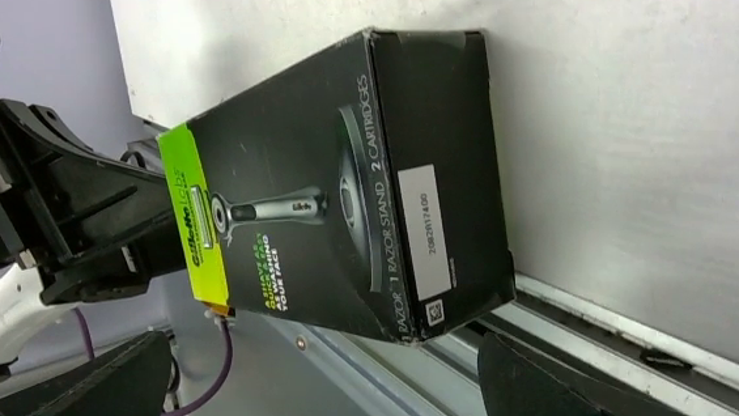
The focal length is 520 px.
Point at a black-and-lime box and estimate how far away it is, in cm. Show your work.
Pixel: (336, 194)
Edge pixels: (317, 53), (352, 332)
Size in pixels = √((352 - 317)² + (332 - 53)²) = 281 px
Real size ≈ 9.6 cm
Depth = focal length · real size / size in pixels = 520 · 9.6 / 281 = 17.8 cm
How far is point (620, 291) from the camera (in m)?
0.152
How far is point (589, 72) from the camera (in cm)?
14.3
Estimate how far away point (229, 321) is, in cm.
52.0
